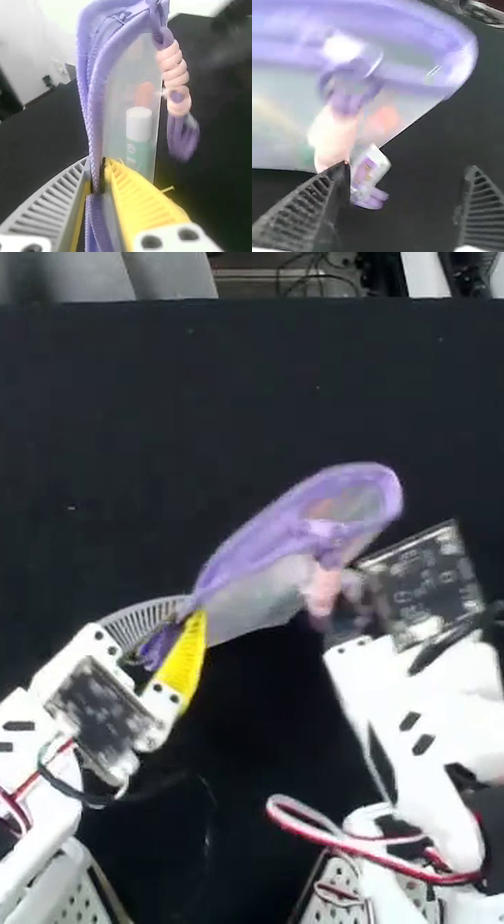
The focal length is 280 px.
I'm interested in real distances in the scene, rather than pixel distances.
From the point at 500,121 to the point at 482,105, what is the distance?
0.089 feet

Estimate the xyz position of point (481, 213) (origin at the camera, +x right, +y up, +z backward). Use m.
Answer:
(0.034, -0.029, -0.095)

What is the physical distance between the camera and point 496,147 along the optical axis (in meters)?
0.329

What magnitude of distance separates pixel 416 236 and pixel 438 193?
4.9cm

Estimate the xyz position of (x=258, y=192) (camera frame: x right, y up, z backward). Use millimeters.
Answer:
(-113, -63, -266)

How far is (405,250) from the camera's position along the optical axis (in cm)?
26.5

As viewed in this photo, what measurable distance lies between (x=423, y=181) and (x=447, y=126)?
7.4 centimetres

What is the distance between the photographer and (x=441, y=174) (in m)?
0.304

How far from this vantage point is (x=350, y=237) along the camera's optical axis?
26.2 cm

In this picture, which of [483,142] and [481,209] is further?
[483,142]

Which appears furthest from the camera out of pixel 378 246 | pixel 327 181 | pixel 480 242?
pixel 378 246

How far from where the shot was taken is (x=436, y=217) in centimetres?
28.3

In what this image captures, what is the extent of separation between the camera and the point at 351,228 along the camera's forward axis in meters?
0.266

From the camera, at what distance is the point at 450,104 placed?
344 millimetres

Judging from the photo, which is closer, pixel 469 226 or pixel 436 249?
pixel 469 226

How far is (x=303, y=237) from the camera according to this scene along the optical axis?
0.294 ft

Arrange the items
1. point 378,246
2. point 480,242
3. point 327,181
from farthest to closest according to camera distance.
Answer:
1. point 378,246
2. point 327,181
3. point 480,242

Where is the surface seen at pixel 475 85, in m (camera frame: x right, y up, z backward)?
(0.123, 0.051, -0.362)

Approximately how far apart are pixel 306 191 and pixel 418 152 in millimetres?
212

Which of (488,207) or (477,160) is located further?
(477,160)

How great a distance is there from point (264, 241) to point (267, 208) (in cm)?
19.2

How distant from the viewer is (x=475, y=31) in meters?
0.404
